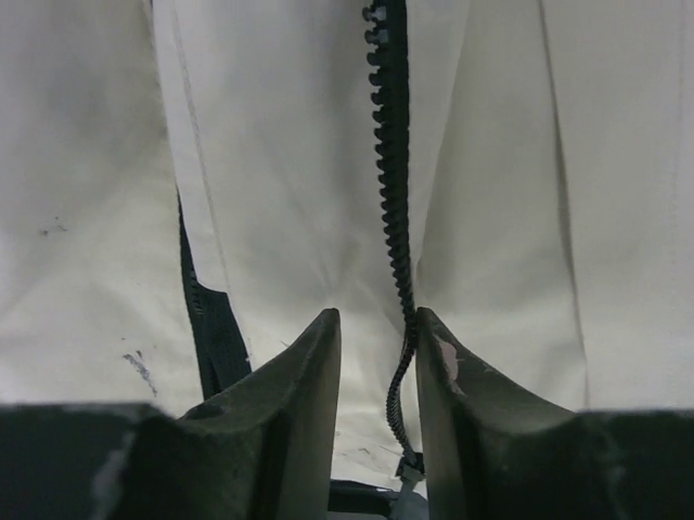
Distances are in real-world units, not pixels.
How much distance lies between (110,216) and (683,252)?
0.510ft

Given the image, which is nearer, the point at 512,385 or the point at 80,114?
the point at 512,385

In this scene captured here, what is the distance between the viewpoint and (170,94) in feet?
0.363

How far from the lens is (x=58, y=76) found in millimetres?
103

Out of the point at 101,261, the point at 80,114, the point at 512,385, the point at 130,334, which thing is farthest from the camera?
the point at 130,334

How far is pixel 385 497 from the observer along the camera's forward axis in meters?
0.265

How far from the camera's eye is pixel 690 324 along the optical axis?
0.125 meters

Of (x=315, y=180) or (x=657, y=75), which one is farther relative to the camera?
(x=315, y=180)

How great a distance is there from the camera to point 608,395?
0.499 ft

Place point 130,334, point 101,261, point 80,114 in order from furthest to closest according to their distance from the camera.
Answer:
point 130,334 > point 101,261 > point 80,114

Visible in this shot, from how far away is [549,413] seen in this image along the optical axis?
69 millimetres

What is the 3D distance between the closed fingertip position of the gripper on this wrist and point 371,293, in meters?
0.009

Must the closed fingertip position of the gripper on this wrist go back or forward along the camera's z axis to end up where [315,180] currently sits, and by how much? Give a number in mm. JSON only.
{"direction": "back", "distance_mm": 26}

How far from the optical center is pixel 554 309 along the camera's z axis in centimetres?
13.8

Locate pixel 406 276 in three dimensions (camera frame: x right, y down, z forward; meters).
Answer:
(0.017, 0.005, 0.134)

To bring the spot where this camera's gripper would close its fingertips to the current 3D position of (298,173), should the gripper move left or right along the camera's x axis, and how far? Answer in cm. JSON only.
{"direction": "left", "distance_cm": 2.2}

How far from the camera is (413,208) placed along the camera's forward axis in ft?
0.391

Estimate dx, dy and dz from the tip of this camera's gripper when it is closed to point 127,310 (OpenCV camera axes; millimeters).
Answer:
(-84, -2, 17)

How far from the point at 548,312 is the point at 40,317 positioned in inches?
6.39

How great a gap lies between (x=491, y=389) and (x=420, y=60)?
0.212 ft

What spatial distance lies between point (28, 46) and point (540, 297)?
0.138 metres

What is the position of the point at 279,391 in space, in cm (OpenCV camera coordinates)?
(-1.2, 2.4, 8.5)

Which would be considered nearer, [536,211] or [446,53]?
[446,53]

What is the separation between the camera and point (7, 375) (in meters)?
0.173

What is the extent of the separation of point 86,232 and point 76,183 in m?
0.020

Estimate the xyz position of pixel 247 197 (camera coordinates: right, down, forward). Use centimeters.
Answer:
(-2.7, -1.7, 12.9)

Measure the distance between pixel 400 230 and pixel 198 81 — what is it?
0.058 m
